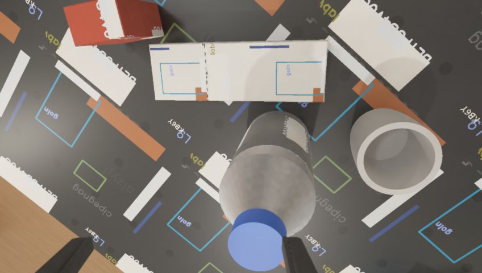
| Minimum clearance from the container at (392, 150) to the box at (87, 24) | 195 mm |
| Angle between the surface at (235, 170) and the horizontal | 59° |
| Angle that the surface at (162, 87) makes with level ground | 0° |
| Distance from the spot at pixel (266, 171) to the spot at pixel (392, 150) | 163 mm |
